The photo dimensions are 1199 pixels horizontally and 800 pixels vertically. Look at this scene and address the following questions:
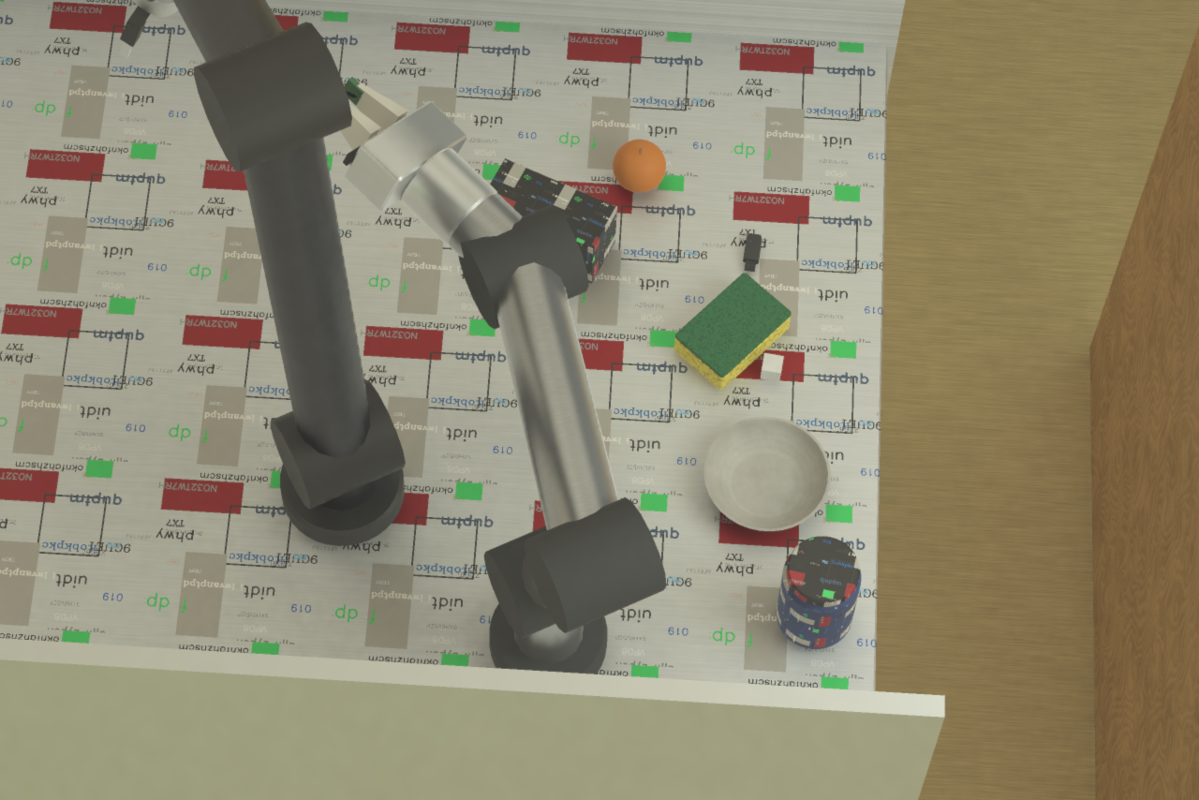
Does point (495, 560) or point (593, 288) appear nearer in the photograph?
point (495, 560)

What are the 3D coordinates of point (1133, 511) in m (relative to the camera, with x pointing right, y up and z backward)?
(0.657, -0.138, -3.987)

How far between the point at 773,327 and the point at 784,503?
0.200 meters

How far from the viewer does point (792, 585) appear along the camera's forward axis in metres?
3.325

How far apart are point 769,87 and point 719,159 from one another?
0.114 metres

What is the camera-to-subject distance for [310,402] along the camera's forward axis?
325.5cm

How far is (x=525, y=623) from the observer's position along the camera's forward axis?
321.8 centimetres

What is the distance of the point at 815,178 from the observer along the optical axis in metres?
3.685

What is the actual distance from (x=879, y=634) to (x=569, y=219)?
0.941 m

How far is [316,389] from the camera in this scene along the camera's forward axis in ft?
10.606

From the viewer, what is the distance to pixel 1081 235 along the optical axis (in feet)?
14.847

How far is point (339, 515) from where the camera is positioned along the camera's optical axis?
11.305ft

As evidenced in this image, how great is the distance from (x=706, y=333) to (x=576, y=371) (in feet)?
1.430

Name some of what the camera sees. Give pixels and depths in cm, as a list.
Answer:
- bowl (767, 473): 351.3 cm
- block (772, 367): 355.2 cm

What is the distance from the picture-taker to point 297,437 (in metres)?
3.340

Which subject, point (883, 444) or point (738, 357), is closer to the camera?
point (738, 357)

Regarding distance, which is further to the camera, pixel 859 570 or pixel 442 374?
pixel 442 374

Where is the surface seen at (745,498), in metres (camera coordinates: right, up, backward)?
(0.157, -0.107, -3.499)
